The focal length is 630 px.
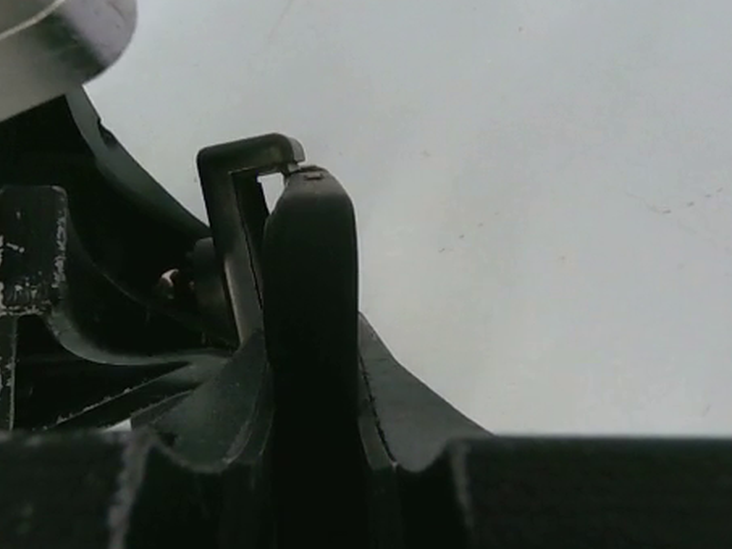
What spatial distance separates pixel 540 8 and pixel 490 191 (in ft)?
0.529

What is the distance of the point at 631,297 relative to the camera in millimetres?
409

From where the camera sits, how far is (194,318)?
183 millimetres

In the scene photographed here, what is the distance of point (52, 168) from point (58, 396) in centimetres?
6.2

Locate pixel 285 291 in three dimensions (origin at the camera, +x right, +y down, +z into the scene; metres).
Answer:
(-0.013, 0.003, 0.098)

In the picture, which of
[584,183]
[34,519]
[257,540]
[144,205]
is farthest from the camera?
[584,183]

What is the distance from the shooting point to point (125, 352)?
0.546 feet

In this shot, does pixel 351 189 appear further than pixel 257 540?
Yes

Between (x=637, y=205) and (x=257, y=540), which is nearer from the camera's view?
(x=257, y=540)

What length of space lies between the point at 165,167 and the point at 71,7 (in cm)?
32.6

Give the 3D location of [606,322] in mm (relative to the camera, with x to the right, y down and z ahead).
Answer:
(148, 29, 400)

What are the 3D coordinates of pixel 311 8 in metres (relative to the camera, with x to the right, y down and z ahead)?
(-0.039, -0.187, 0.436)

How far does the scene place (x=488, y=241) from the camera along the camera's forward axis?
0.404 metres

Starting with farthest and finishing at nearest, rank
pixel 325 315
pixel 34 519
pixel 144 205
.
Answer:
1. pixel 144 205
2. pixel 325 315
3. pixel 34 519

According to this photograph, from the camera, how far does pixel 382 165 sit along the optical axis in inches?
16.08

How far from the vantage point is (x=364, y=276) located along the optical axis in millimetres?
383

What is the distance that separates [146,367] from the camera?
17.3 centimetres

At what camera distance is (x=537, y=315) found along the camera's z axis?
394mm

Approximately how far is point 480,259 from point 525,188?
62 millimetres

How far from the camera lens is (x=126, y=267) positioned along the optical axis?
162 mm

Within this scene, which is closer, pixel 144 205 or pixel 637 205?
pixel 144 205

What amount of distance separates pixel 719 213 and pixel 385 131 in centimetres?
23.4

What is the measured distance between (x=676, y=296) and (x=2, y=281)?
0.402m
